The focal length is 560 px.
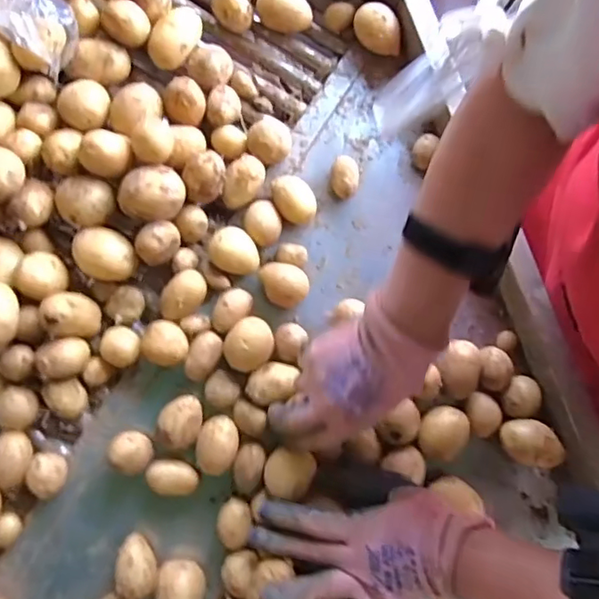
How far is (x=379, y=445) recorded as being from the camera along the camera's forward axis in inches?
20.52

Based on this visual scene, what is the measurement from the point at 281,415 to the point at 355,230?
0.644 ft

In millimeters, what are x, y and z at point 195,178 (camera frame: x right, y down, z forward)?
(-96, -113, 512)

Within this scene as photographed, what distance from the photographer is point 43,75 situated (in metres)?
0.531

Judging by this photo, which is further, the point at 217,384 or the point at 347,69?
the point at 347,69

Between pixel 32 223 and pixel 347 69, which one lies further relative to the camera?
pixel 347 69

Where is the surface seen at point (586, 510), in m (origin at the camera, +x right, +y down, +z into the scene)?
(0.209, 0.150, 0.425)

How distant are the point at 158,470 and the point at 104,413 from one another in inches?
2.83

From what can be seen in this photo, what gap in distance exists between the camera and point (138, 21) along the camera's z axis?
1.745 feet

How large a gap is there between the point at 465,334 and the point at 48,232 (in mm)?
420

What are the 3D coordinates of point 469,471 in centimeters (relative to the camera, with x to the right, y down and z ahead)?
(16.9, 16.7, 58.1)

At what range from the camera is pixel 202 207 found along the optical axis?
1.807 ft

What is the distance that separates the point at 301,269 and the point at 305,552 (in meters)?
0.238

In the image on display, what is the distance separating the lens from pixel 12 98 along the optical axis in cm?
53.4

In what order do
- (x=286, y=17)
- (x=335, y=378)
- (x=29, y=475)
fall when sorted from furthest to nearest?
(x=286, y=17), (x=29, y=475), (x=335, y=378)

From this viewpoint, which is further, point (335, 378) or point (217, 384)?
point (217, 384)

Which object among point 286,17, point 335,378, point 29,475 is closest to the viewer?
point 335,378

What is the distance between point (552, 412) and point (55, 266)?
1.549 ft

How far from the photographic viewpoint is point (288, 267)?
53.0 centimetres

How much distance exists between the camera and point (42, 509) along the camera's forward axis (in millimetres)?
529

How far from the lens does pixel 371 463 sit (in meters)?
0.517

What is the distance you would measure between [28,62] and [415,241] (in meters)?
0.406

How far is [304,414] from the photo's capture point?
0.461 meters
